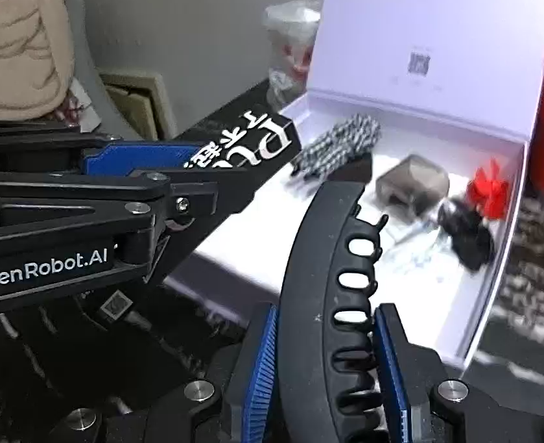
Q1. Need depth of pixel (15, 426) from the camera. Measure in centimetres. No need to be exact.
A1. 22 cm

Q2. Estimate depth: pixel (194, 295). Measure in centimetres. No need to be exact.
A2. 29 cm

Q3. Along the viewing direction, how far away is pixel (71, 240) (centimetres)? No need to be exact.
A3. 8 cm

